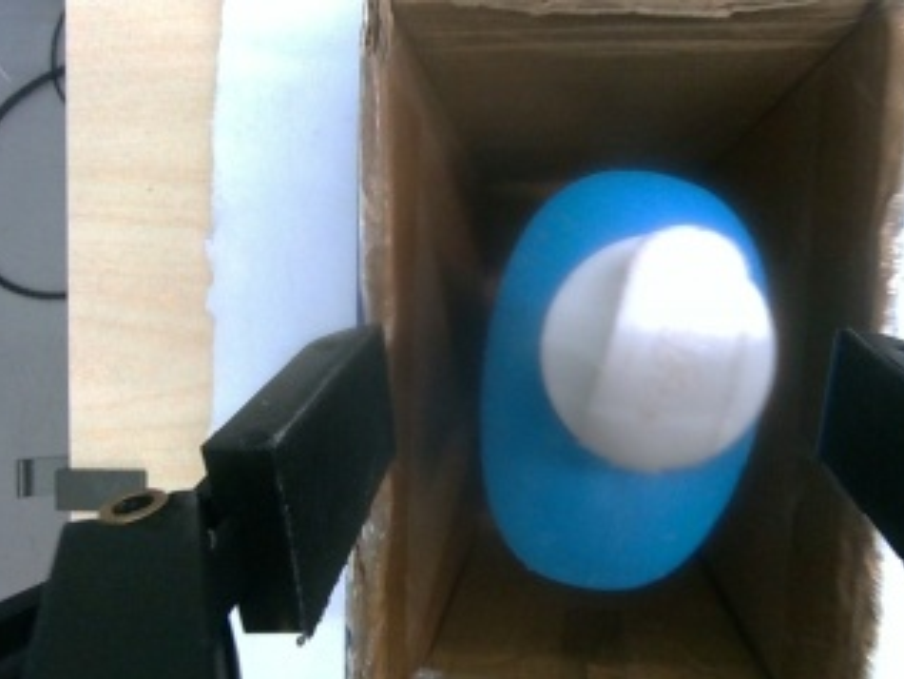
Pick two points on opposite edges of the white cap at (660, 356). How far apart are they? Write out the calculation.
True span ≈ 3.2 cm
Edge pixels: (607, 250), (709, 454)
Apparent span = sqrt((709 - 607)^2 + (454 - 250)^2) = 228 px
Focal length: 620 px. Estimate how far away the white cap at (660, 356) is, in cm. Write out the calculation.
Distance = focal length * true span / apparent span = 620 * 3.2 / 228 = 8.7 cm
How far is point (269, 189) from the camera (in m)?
0.284
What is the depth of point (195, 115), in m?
0.299
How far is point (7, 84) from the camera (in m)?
0.975
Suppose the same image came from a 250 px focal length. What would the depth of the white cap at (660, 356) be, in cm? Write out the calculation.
Distance = focal length * true span / apparent span = 250 * 3.2 / 228 = 3.5 cm
